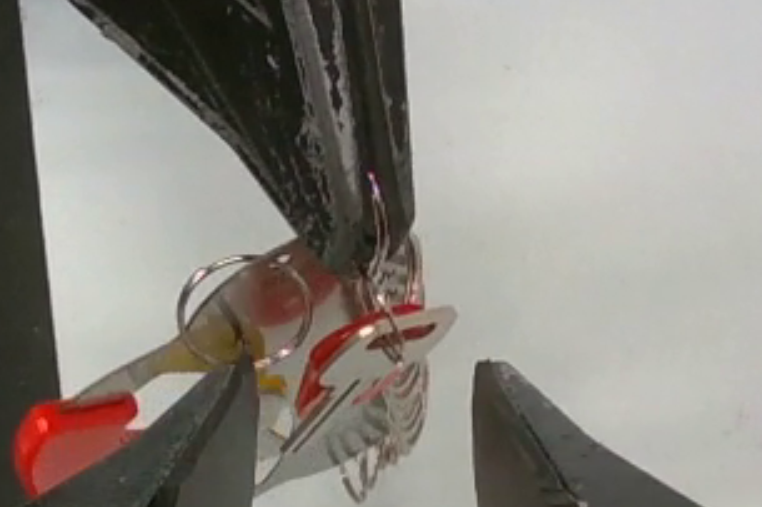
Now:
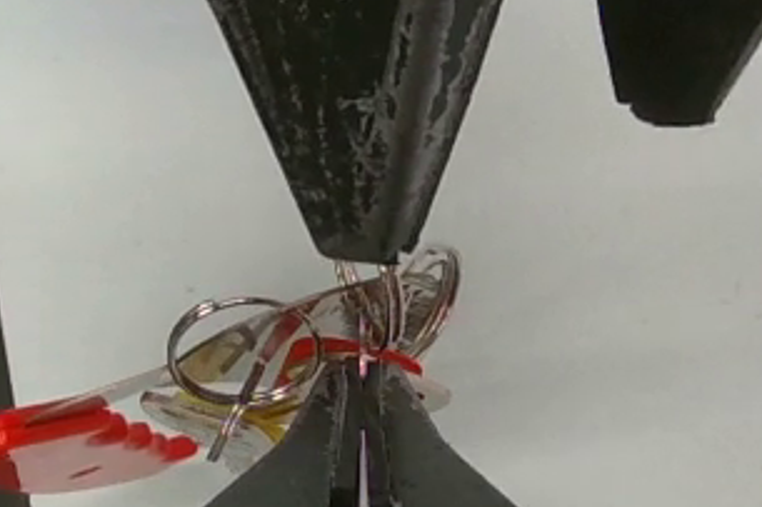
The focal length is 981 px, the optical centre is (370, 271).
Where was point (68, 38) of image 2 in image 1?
[134, 205]
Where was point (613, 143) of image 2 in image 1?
[617, 288]
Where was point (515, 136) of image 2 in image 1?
[527, 283]
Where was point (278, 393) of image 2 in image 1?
moved
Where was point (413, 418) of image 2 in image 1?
on the gripper
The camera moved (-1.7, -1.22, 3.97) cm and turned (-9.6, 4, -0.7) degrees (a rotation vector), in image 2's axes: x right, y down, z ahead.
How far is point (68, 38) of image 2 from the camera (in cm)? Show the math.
Match in image 1: (134, 205)
Lens distortion: small
Corrected for the turn = (134, 205) rotated by (9.6, -4, 0.7) degrees = (55, 30)
Parallax in x = 55 - 68 = -13 px
Pixels from centre = 55 - 370 = -315 px
Depth = (focal length × move right - pixels from centre × move ahead) / parallax = (981 × (-1.7) - (-315) × 3.97) / (-13) = (-1667.7 - (-1250.55)) / (-13) = -417.15 / (-13) = 32.1 cm
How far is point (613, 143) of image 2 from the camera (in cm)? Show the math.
Match in image 1: (617, 288)
Lens distortion: small
Corrected for the turn = (617, 288) rotated by (9.6, -4, 0.7) degrees = (548, 126)
Parallax in x = 548 - 613 = -65 px
Pixels from centre = 548 - 370 = 178 px
Depth = (focal length × move right - pixels from centre × move ahead) / parallax = (981 × (-1.7) - 178 × 3.97) / (-65) = (-1667.7 - 706.66) / (-65) = -2374.36 / (-65) = 36.5 cm
